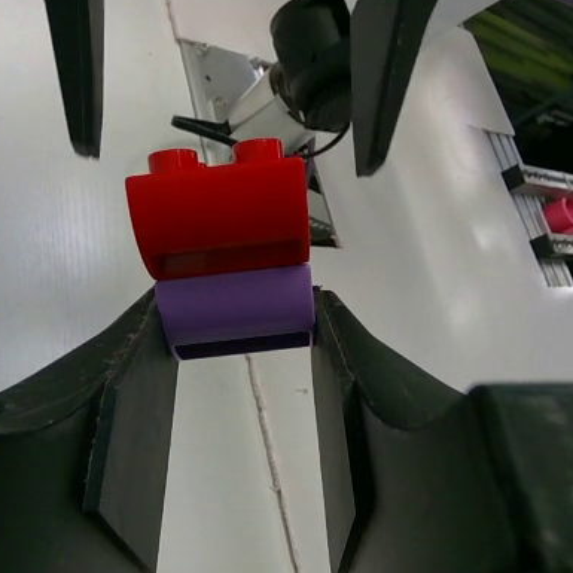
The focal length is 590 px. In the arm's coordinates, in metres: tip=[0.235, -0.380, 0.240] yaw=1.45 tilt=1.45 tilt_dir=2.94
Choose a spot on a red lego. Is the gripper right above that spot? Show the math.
Red lego: at (219, 212)
Spot straight below the gripper: (22, 454)
Offset right in the image ≈ -0.029 m (measured parallel to the ground, though from here the point appears right of the landing spot)
Offset up in the image ≈ -0.004 m
Image right, in the arm's axes = (cos(yaw), sin(yaw)) = (cos(1.45), sin(1.45)) = (0.121, 0.993)
Image up, in the arm's axes = (-sin(yaw), cos(yaw)) = (-0.993, 0.121)
Move = offset right × image right + offset up × image up = -0.029 × (0.121, 0.993) + (-0.004) × (-0.993, 0.121) = (0.000, -0.029) m
New position = tip + move = (0.235, -0.380) + (0.000, -0.029) = (0.235, -0.409) m
Distance to move = √(0.000² + (-0.029)²) = 0.029 m
Lined up (within 0.02 m)? 0.029 ≥ 0.02, so no
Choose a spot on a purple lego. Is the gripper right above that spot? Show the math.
Purple lego: at (234, 311)
Spot straight below the gripper: (22, 454)
Offset right in the image ≈ -0.015 m (measured parallel to the ground, though from here the point appears right of the landing spot)
Offset up in the image ≈ -0.014 m (measured parallel to the ground, though from here the point appears above the landing spot)
Image right, in the arm's axes = (cos(yaw), sin(yaw)) = (cos(1.45), sin(1.45)) = (0.121, 0.993)
Image up, in the arm's axes = (-sin(yaw), cos(yaw)) = (-0.993, 0.121)
Move = offset right × image right + offset up × image up = -0.015 × (0.121, 0.993) + (-0.014) × (-0.993, 0.121) = (0.012, -0.017) m
New position = tip + move = (0.235, -0.380) + (0.012, -0.017) = (0.247, -0.397) m
Distance to move = √(0.012² + (-0.017)²) = 0.021 m
Lined up (within 0.02 m)? 0.021 ≥ 0.02, so no
